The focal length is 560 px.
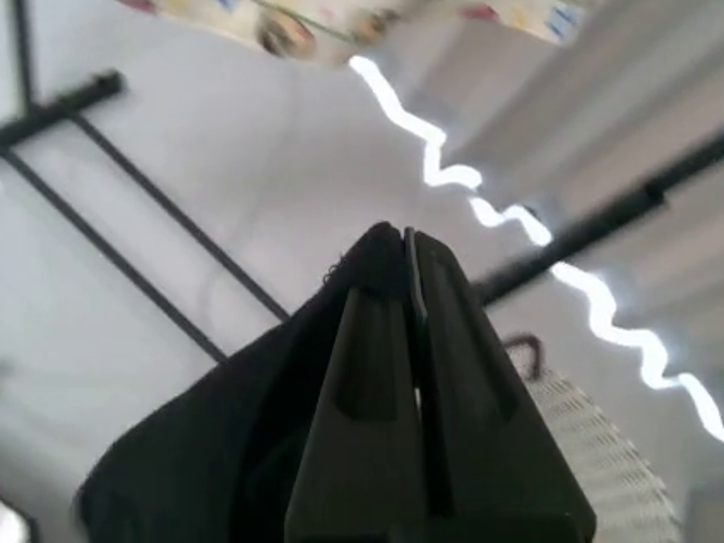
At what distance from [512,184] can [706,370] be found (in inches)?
26.27

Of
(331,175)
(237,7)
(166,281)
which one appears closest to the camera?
(237,7)

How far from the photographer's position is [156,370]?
91.4 cm

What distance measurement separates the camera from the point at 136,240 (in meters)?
0.985

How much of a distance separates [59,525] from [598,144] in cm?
117.4

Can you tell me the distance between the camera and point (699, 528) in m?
1.275

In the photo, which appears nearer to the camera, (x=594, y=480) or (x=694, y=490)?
(x=594, y=480)

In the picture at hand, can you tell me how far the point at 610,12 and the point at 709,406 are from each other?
1.023 m

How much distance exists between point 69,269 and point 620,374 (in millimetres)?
1216

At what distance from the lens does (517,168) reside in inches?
51.13

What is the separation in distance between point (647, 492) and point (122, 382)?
0.786 m

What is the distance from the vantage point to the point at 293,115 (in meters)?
1.219

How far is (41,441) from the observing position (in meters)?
0.819

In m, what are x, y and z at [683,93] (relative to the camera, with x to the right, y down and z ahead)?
(0.586, -0.325, 1.006)

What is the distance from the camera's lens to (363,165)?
1.245 metres

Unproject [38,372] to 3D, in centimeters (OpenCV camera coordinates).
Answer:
(-50.0, 15.6, 85.1)

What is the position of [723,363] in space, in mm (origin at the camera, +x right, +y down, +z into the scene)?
(867, 222, 1337)

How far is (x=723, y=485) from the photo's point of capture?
1339mm

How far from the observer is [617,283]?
4.454ft

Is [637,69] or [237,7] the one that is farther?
[637,69]

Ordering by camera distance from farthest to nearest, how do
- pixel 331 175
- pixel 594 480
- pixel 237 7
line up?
pixel 331 175 → pixel 594 480 → pixel 237 7

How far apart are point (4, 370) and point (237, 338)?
360 millimetres

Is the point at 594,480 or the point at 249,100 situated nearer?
the point at 594,480
